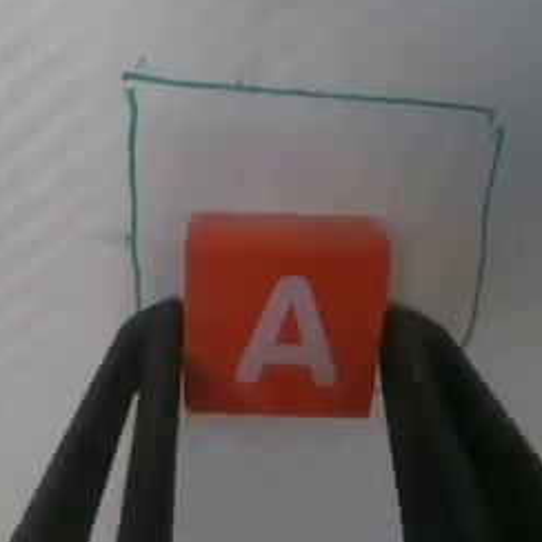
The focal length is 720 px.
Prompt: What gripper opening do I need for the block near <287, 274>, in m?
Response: approximately 0.030 m

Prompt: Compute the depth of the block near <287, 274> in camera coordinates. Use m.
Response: approximately 0.107 m

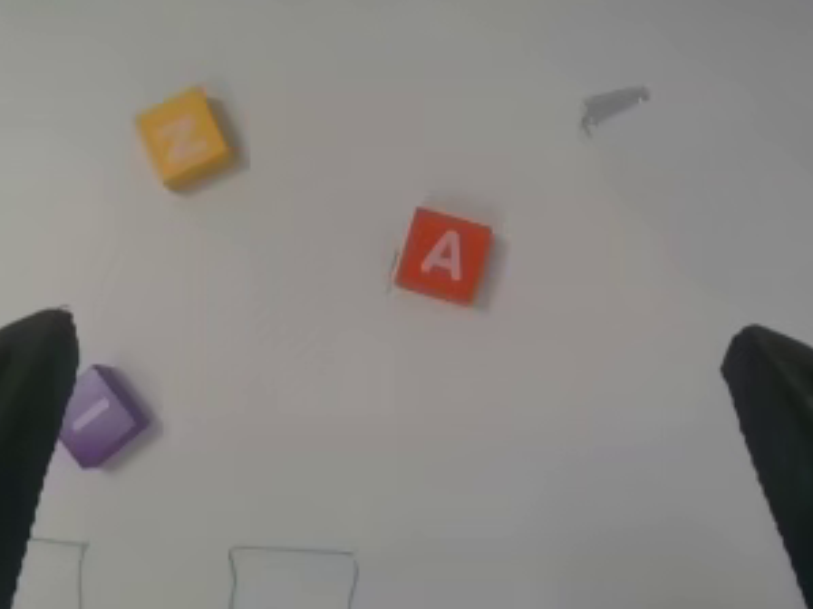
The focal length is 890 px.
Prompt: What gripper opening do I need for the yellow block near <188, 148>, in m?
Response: approximately 0.029 m

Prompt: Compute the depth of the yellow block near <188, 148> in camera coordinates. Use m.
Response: approximately 0.343 m

